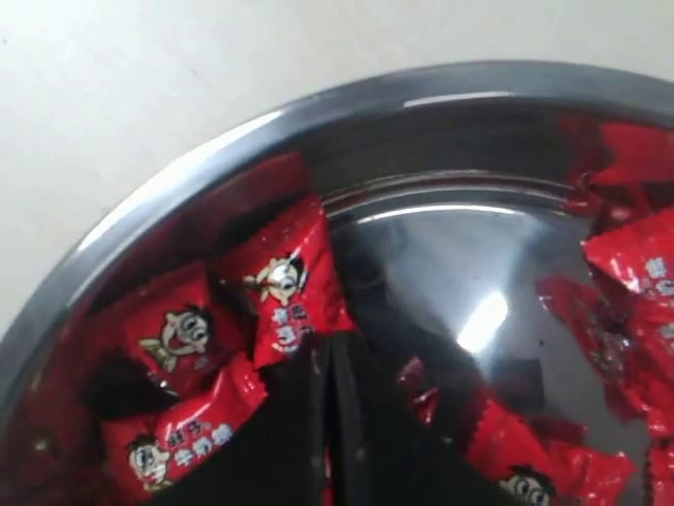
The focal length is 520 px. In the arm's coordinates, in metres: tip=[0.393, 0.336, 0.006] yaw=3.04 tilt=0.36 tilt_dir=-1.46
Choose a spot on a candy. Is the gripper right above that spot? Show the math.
Candy: pixel (284, 268)
Going straight down, the gripper lands at: (337, 351)
Offset right in the image ≈ -0.011 m
Offset up in the image ≈ 0.023 m
Image right, in the arm's axes = (cos(yaw), sin(yaw)) = (cos(3.04), sin(3.04)) = (-0.995, 0.101)
Image up, in the arm's axes = (-sin(yaw), cos(yaw)) = (-0.101, -0.995)
Move = offset right × image right + offset up × image up = -0.011 × (-0.995, 0.101) + 0.023 × (-0.101, -0.995) = (0.009, -0.024) m
Goal = tip + move = (0.393, 0.336) + (0.009, -0.024) = (0.402, 0.312) m
Length of the move = √(0.009² + (-0.024)²) = 0.026 m
Lined up (within 0.02 m)? 0.026 ≥ 0.02, so no
